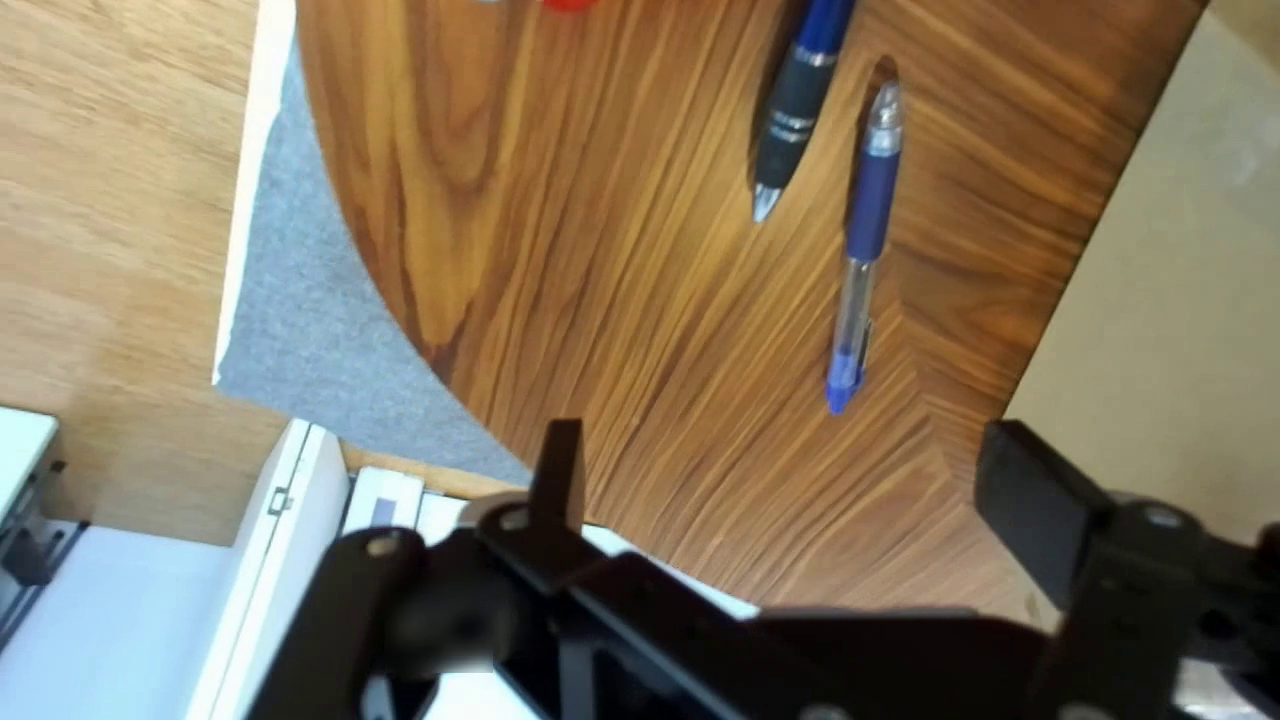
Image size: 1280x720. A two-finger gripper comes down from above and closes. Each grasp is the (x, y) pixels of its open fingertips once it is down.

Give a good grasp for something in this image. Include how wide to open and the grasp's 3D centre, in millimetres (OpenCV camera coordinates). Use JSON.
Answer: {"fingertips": [[802, 243], [921, 245]], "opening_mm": 37, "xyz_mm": [68, -37, 228]}

